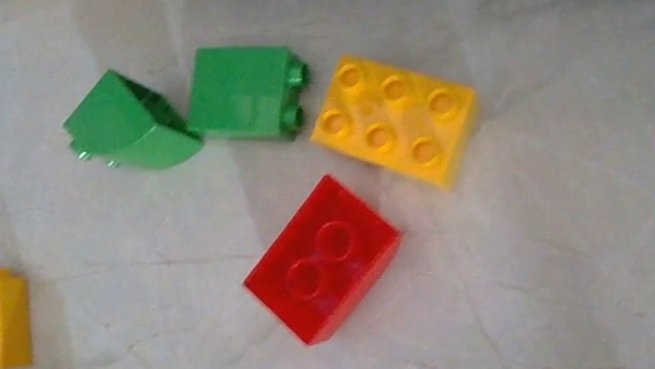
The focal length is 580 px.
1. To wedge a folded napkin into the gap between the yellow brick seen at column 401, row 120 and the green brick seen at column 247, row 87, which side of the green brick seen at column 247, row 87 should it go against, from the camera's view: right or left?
right
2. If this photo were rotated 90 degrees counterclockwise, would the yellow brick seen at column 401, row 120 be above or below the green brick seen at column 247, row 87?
above
